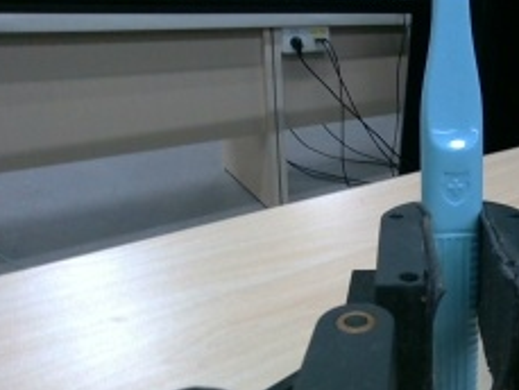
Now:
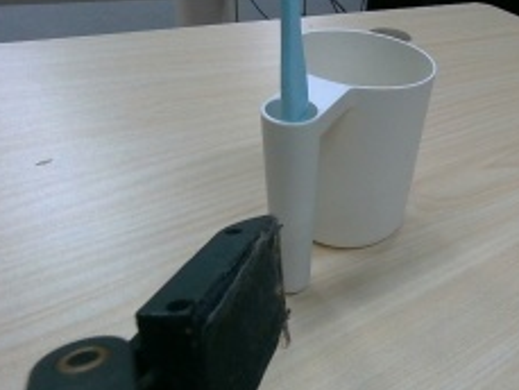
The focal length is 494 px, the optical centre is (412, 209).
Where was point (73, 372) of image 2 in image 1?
on the gripper
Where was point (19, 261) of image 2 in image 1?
out of view
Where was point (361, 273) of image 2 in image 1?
out of view
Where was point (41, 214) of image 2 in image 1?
out of view
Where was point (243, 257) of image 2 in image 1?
on the gripper
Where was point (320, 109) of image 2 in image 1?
out of view
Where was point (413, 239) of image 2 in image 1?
out of view
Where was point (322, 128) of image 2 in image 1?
out of view
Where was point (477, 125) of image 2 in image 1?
out of view
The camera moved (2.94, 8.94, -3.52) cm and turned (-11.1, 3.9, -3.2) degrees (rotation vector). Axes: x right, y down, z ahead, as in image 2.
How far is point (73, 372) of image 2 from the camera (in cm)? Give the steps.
Match in image 1: it moves with the camera, so can't triangulate
Estimated depth ≈ 6.0 cm
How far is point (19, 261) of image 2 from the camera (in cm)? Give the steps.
Match in image 1: out of view, so can't triangulate
Estimated depth ≈ 23.2 cm
